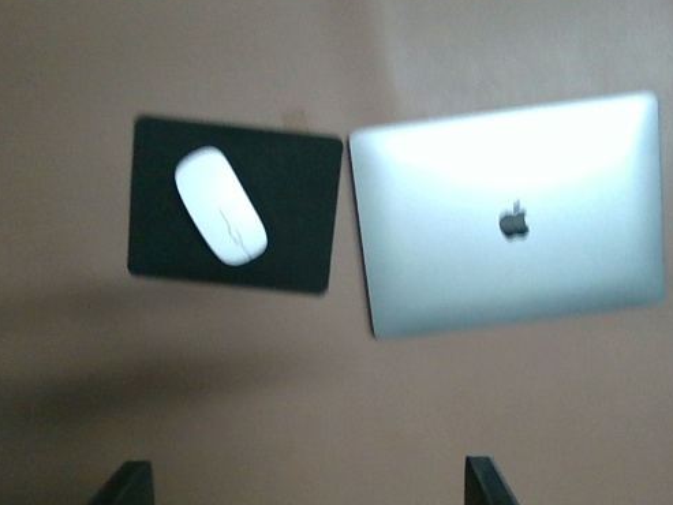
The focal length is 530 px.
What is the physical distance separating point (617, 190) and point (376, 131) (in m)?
0.249

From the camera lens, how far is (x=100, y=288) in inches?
21.53

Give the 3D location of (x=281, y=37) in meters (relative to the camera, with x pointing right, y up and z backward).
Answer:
(-0.052, 0.206, -0.514)

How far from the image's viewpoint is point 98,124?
1.725 ft

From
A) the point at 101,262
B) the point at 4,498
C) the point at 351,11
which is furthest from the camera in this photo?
the point at 4,498

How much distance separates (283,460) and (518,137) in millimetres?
418

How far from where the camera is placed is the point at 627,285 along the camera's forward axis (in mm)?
538

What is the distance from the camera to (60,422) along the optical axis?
56.6 cm

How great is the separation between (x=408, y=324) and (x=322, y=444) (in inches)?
6.42

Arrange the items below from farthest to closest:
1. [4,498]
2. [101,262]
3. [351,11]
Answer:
1. [4,498]
2. [101,262]
3. [351,11]

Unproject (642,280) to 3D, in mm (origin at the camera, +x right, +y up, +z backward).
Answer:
(316, -29, -537)

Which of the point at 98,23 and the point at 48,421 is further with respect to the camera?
the point at 48,421

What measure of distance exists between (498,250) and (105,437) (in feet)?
1.518

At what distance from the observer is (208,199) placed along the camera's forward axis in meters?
0.511

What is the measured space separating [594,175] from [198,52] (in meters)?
0.406

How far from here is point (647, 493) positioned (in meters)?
0.571

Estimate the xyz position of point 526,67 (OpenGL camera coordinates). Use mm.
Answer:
(185, 180, -515)

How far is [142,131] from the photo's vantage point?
1.723ft

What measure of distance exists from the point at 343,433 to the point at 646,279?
0.356 metres

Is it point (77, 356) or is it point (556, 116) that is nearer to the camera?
point (556, 116)

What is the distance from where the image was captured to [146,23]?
1.684ft

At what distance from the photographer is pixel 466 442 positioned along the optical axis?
0.565 m
